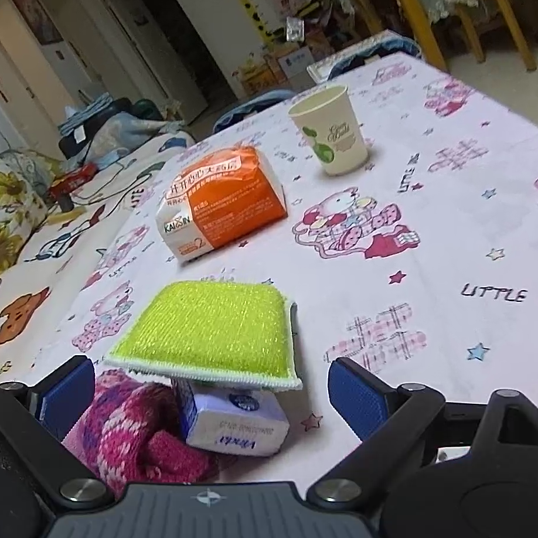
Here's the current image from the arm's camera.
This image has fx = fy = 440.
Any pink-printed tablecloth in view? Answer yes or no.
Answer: Yes
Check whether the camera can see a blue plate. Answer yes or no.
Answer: No
